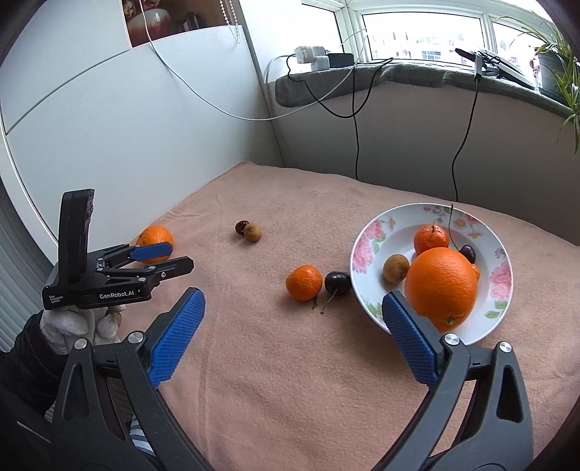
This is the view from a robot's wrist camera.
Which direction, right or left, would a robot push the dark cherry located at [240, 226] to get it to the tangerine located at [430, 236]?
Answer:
Right
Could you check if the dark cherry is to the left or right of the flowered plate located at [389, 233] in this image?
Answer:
Left
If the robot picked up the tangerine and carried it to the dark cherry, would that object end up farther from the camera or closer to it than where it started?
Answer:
Farther
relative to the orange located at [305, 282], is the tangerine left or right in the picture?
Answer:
Right
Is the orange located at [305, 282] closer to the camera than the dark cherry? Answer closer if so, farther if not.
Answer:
Closer
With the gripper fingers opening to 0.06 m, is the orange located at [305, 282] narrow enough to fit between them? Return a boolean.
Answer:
True
